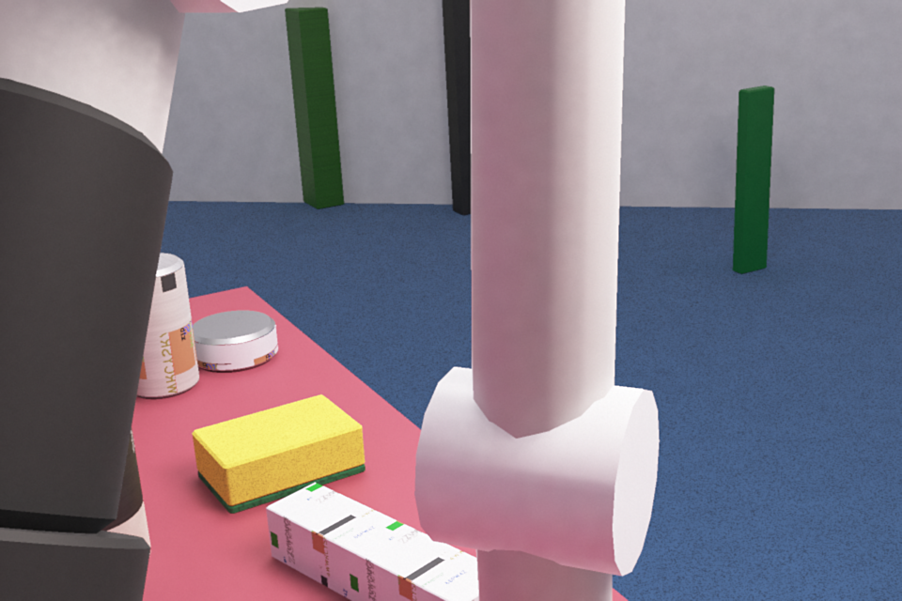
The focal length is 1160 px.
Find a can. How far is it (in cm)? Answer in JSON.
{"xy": [235, 341], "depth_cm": 109.9}
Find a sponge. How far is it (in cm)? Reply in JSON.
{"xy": [278, 453], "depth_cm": 86.5}
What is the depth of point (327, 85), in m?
3.831
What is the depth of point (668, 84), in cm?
362.5
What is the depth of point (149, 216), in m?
0.217
